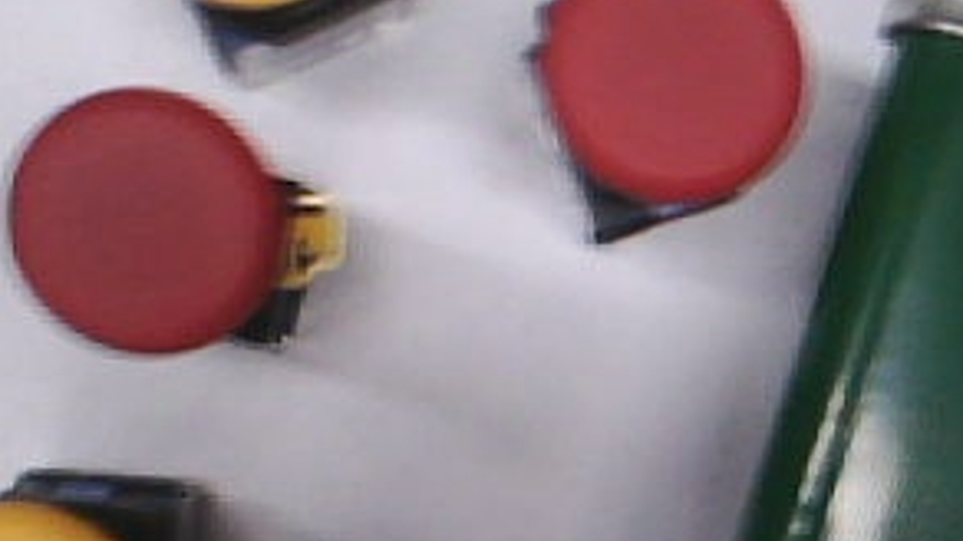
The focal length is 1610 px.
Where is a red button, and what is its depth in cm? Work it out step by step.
Location: (150, 216)
Endpoints: (11, 221), (285, 221)
Size in pixels = 285 - 11 = 274 px
Actual size ≈ 3.7 cm
Depth = focal length · actual size / size in pixels = 1610 · 3.7 / 274 = 21.7 cm
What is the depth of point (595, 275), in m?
0.30
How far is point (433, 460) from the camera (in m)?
0.30
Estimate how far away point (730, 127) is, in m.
0.23
